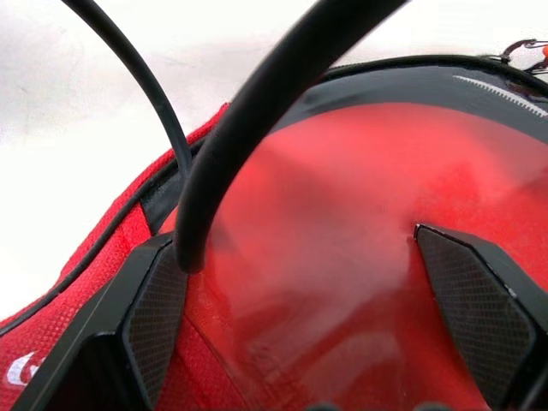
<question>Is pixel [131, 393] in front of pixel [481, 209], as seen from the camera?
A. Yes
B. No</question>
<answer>A</answer>
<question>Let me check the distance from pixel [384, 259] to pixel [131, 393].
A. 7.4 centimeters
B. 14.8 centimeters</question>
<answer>A</answer>
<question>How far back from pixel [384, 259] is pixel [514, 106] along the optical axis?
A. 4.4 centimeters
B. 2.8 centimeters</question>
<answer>B</answer>
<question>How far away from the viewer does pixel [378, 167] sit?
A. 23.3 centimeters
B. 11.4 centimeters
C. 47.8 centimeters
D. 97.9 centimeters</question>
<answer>B</answer>
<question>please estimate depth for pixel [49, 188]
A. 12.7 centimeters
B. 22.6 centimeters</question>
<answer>A</answer>
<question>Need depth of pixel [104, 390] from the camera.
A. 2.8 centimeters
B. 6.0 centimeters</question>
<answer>B</answer>
